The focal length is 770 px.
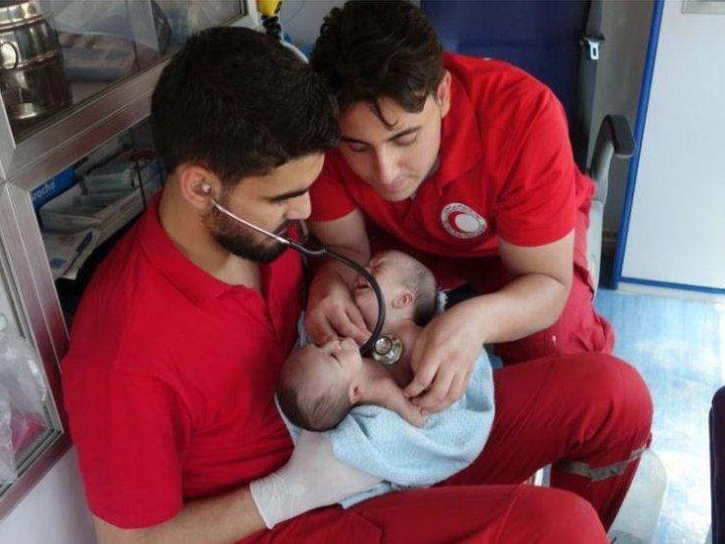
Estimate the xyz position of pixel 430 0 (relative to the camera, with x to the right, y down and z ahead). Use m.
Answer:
(0.20, -0.79, 2.23)

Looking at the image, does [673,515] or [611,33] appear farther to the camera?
[611,33]

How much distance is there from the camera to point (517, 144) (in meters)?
1.42

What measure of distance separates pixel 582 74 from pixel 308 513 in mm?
1504

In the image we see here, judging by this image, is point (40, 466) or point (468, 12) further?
point (468, 12)

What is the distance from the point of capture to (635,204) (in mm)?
2483

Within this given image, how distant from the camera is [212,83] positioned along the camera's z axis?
100 centimetres

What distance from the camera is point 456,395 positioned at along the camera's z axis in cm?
129

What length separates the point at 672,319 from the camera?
2522mm

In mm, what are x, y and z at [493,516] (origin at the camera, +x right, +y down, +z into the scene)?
(192, 359, 1132)

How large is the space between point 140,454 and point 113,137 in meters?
0.51

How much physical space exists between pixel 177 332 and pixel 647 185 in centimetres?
181

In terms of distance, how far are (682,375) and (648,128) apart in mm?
738

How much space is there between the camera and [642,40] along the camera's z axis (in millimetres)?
2492

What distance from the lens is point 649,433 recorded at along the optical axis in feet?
4.72

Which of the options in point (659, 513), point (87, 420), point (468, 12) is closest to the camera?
point (87, 420)

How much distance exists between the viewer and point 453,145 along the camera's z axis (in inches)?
56.6

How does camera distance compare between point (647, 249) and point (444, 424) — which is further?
point (647, 249)

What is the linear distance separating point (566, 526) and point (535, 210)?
56cm

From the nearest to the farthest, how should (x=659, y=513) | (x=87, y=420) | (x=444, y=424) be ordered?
(x=87, y=420)
(x=444, y=424)
(x=659, y=513)

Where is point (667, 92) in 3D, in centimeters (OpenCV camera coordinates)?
(88, -52, 226)

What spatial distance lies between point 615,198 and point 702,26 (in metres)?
0.78

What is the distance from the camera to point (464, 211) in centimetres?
151
